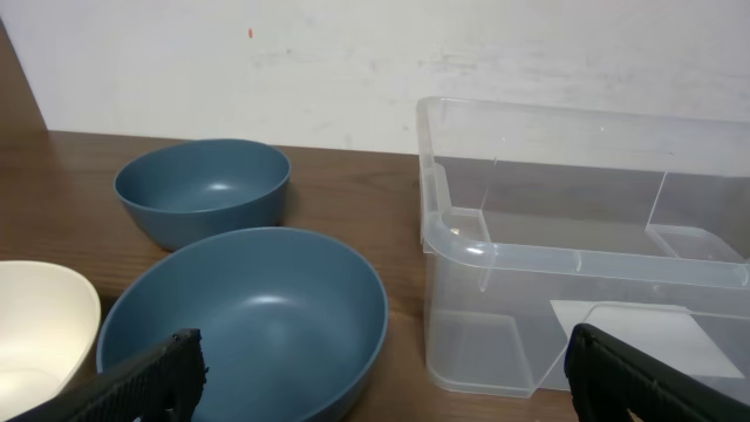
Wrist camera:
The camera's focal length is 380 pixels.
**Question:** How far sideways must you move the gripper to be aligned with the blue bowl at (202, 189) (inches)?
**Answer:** 8.4 inches to the left

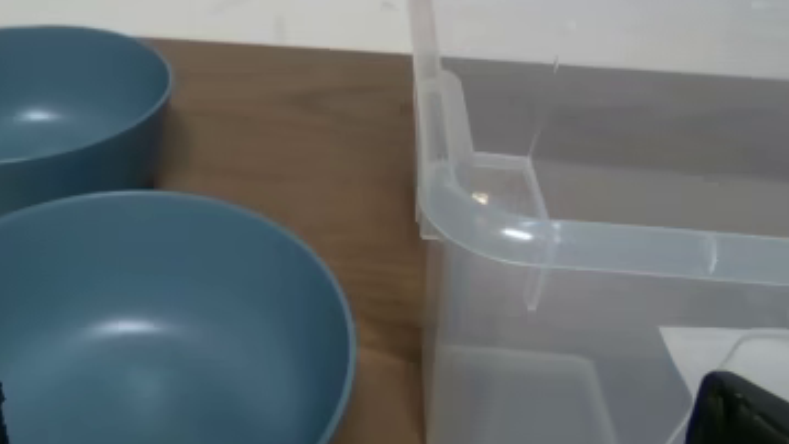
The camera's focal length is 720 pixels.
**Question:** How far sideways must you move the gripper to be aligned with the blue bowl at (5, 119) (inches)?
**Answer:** 8.4 inches to the left

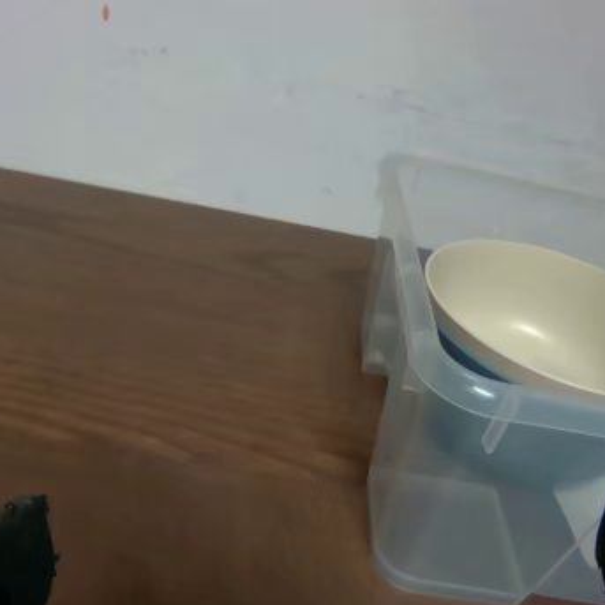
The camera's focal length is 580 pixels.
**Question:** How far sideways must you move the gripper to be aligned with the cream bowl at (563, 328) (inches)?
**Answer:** 6.8 inches to the right

